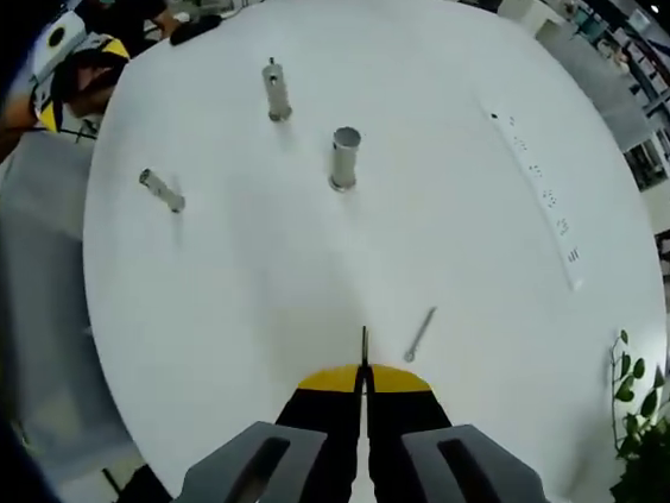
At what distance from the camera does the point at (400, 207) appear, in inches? 8.8 in
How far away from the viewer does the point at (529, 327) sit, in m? 0.200 m
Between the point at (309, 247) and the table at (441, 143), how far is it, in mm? 183 mm
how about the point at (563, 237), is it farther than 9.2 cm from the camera Yep
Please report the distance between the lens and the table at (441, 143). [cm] 24.3 cm
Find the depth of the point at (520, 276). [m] 0.213 m
